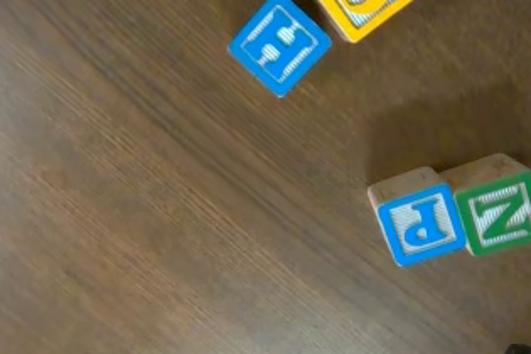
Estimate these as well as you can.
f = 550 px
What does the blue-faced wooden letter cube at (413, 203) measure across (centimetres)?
3.0 centimetres.
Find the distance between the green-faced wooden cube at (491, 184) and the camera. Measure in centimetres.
21.7 centimetres.
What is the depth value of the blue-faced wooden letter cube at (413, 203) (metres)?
0.225 metres.
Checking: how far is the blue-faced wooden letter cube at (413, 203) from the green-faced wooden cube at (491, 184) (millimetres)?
30 millimetres.
